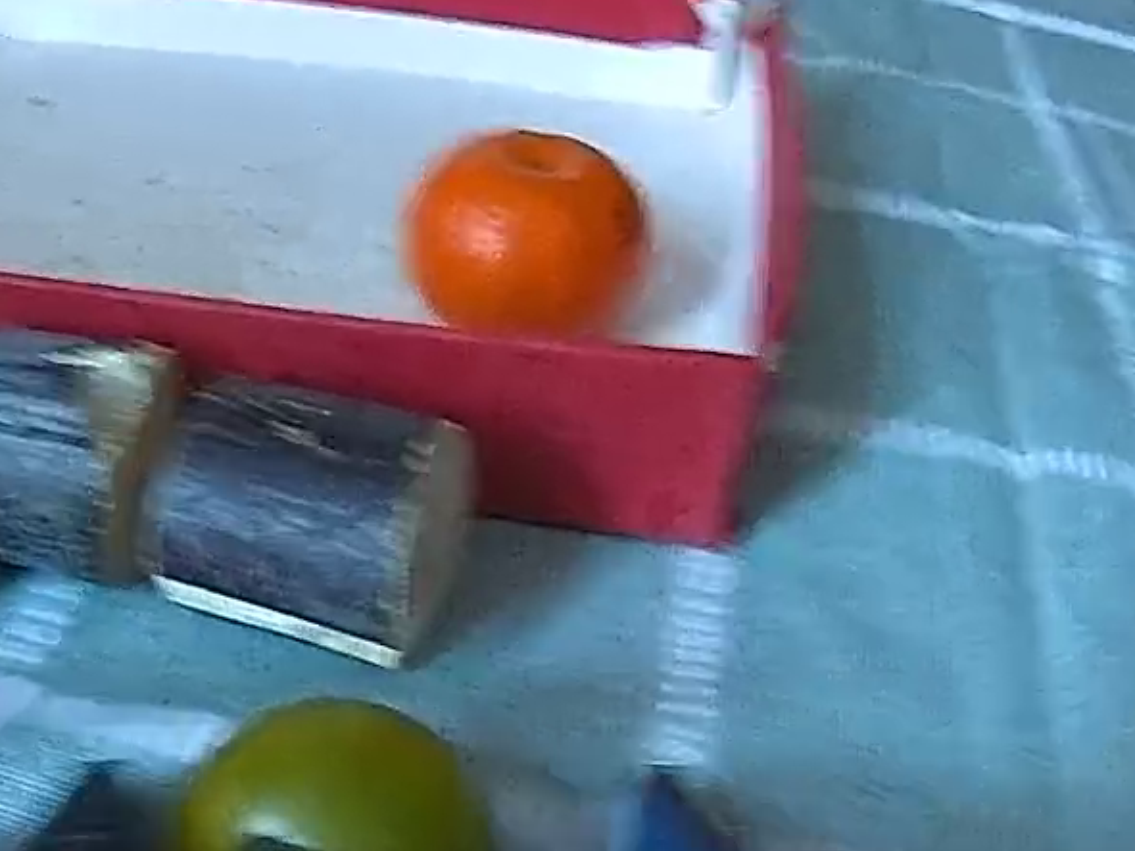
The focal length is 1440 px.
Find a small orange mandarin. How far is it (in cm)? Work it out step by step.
Pixel: (529, 237)
Endpoints: (405, 225), (645, 240)
Apparent span = sqrt((645 - 405)**2 + (240 - 225)**2) = 240 px
Real span ~ 4.2 cm
Depth = focal length * real span / apparent span = 1440 * 4.2 / 240 = 25.2 cm
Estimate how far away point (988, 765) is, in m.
0.18
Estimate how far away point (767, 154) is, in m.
0.28
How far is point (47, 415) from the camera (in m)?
0.19
